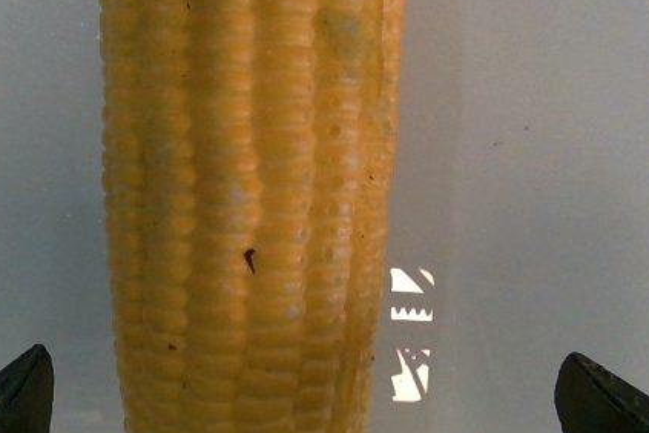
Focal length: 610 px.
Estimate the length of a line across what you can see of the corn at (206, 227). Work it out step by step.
Physical size ≈ 4.2 cm
Edge pixels: (108, 227), (385, 227)
Size in pixels = 385 - 108 = 277 px
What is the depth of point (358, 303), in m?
0.089
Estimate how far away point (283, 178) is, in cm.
8.1
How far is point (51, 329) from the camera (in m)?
0.141
